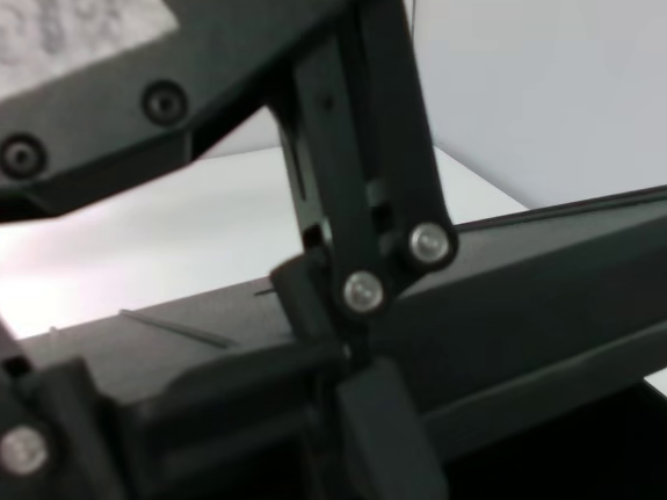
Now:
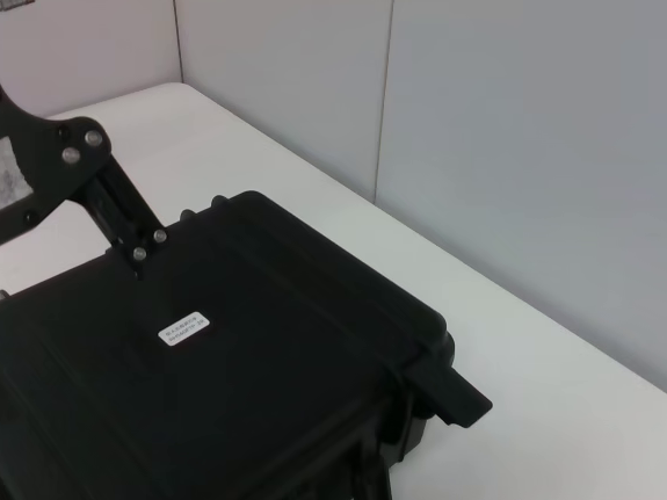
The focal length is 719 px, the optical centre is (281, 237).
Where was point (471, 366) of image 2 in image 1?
out of view
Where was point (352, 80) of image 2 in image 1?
out of view
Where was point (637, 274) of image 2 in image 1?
out of view
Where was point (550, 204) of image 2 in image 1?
out of view
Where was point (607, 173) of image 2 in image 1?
out of view
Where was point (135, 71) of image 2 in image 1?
hidden
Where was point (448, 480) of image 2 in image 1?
out of view
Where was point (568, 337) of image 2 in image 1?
out of view
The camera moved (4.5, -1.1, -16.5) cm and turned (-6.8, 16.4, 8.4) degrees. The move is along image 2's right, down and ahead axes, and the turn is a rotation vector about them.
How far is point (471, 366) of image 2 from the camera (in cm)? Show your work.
In image 1: out of view, so can't triangulate
Depth by eye ≈ 55.4 cm
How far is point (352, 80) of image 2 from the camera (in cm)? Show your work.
In image 1: out of view, so can't triangulate
Depth by eye ≈ 72.7 cm
